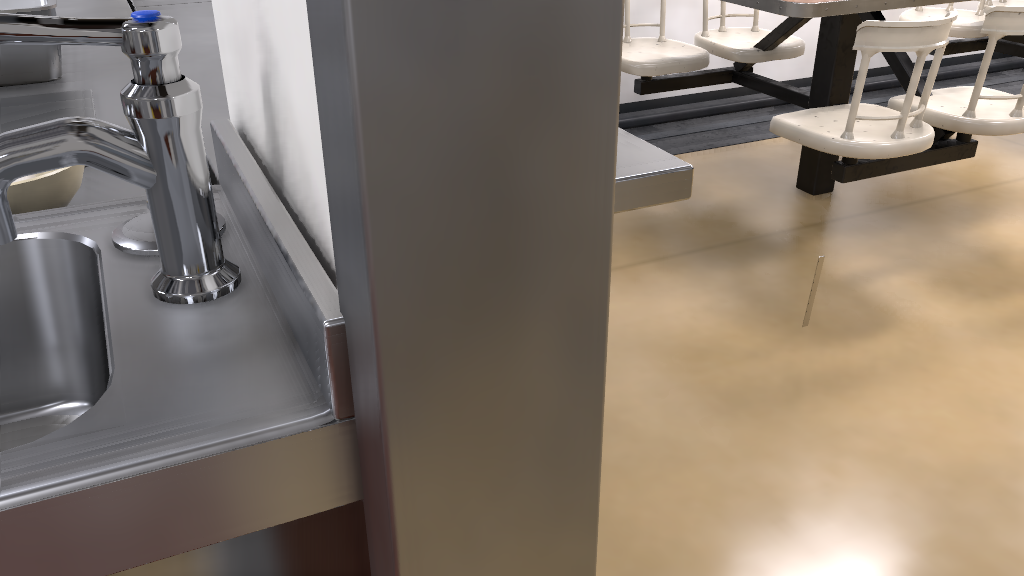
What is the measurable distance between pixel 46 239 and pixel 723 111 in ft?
12.796

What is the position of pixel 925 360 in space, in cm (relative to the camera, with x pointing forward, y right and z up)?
(223.6, 105.0, -18.4)

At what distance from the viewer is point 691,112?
13.375ft

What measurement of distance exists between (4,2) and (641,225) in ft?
6.785

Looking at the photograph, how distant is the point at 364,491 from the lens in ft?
1.304

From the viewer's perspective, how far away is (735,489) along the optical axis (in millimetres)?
1803

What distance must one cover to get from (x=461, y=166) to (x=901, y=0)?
275.5 cm

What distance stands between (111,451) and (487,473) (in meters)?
0.154

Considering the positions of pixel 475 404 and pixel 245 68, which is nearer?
pixel 475 404

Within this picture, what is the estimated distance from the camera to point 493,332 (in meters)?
0.339

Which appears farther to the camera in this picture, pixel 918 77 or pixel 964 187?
pixel 964 187

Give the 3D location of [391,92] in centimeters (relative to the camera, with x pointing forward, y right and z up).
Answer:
(28.2, -3.9, 6.3)

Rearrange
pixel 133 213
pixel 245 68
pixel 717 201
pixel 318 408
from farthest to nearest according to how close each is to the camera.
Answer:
pixel 717 201 > pixel 133 213 > pixel 245 68 > pixel 318 408

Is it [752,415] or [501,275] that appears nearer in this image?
[501,275]

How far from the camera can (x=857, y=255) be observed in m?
2.793

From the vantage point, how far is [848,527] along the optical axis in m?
1.702

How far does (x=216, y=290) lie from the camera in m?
0.476

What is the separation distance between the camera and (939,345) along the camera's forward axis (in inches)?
90.60

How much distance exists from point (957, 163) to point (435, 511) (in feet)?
12.230

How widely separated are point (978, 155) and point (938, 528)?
2.456m

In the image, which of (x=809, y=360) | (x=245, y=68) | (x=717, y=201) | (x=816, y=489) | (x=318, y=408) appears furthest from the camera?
(x=717, y=201)

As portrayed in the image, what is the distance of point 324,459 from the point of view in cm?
38.4

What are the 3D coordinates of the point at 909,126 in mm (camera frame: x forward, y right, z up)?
(2475, 1117, 454)
